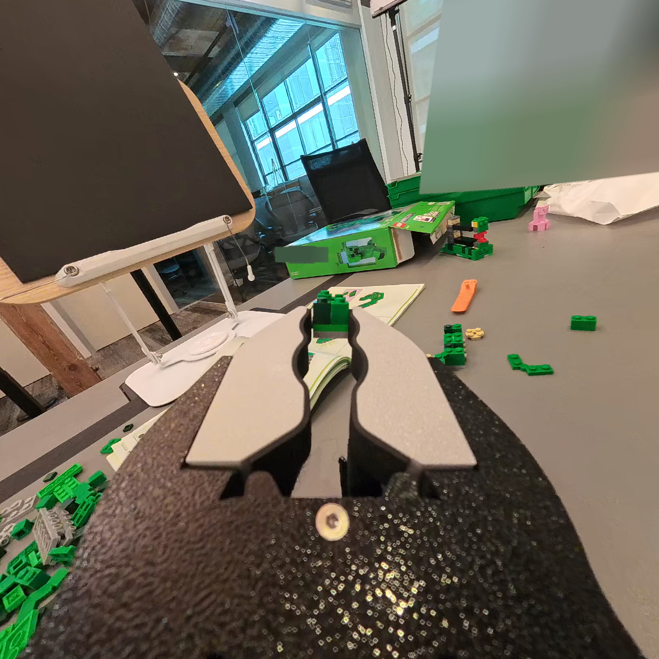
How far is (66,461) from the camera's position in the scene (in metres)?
0.287

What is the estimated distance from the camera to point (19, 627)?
0.152 m

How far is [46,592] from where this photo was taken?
0.166 m

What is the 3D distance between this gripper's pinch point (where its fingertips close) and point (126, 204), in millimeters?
342

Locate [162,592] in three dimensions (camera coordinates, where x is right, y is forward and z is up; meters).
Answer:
(-0.025, 0.041, -0.040)

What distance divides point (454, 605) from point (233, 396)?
64 mm

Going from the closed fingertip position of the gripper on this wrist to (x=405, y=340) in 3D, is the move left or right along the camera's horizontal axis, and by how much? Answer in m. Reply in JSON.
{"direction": "right", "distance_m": 0.028}

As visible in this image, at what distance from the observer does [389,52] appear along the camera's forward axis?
349.6 centimetres

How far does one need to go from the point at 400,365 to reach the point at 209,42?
562.6 centimetres

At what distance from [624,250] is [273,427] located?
0.468 m

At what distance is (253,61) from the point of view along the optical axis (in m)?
3.986

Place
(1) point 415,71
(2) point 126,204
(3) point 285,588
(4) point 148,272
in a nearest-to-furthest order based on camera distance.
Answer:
(3) point 285,588, (2) point 126,204, (4) point 148,272, (1) point 415,71

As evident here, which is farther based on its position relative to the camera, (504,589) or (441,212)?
(441,212)

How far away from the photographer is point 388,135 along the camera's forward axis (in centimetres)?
388.1

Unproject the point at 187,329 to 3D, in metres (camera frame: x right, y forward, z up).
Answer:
(-1.460, 2.844, 0.002)

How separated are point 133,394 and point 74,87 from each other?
0.375 metres

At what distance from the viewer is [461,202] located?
0.607 metres

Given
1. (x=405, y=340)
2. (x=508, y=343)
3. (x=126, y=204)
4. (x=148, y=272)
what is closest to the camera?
(x=405, y=340)

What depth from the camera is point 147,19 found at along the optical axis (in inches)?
118.92

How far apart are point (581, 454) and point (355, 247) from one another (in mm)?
452

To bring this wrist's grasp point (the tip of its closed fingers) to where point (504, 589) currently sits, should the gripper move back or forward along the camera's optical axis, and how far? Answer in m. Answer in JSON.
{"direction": "back", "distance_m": 0.102}

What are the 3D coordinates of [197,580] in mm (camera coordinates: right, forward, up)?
(-20, 43, -39)

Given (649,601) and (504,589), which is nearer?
(504,589)

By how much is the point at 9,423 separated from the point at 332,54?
5490mm

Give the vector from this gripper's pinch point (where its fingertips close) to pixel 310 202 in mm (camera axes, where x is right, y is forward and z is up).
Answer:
(-267, 3723, 1770)

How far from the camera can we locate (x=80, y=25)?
33.4 centimetres
